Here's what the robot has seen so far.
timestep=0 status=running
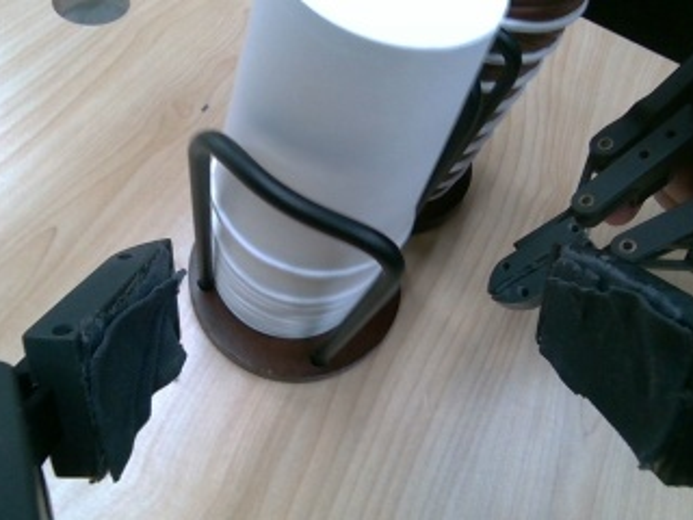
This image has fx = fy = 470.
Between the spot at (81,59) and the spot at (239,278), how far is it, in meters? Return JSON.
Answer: {"result_m": 0.206}
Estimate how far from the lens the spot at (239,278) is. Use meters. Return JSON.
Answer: {"result_m": 0.184}
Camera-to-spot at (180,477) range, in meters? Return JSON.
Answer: {"result_m": 0.193}
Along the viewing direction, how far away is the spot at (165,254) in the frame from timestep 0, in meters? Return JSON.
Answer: {"result_m": 0.089}
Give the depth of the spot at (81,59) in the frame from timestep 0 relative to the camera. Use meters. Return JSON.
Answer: {"result_m": 0.282}
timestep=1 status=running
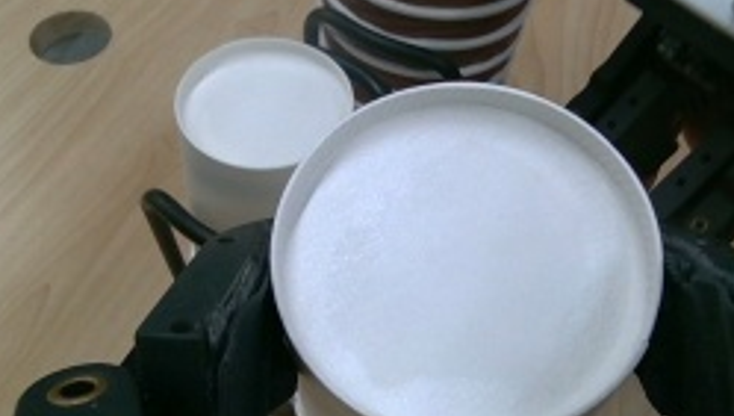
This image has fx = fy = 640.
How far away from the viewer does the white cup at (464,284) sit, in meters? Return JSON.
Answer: {"result_m": 0.088}
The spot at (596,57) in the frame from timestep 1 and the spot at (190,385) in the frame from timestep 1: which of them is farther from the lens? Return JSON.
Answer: {"result": "spot at (596,57) in the frame from timestep 1"}
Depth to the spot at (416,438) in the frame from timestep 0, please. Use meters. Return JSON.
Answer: {"result_m": 0.224}
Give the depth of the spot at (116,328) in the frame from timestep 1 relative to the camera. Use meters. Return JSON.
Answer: {"result_m": 0.309}
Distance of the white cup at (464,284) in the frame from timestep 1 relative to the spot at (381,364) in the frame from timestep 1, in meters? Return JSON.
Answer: {"result_m": 0.016}
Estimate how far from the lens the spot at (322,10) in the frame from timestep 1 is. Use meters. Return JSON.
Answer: {"result_m": 0.252}
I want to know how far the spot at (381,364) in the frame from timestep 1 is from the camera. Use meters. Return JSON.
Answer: {"result_m": 0.083}
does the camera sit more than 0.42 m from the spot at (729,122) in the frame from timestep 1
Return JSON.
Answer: {"result": false}
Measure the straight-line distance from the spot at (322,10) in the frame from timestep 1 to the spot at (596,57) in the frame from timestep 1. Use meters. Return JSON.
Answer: {"result_m": 0.251}
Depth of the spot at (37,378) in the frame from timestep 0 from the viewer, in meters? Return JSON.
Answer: {"result_m": 0.062}
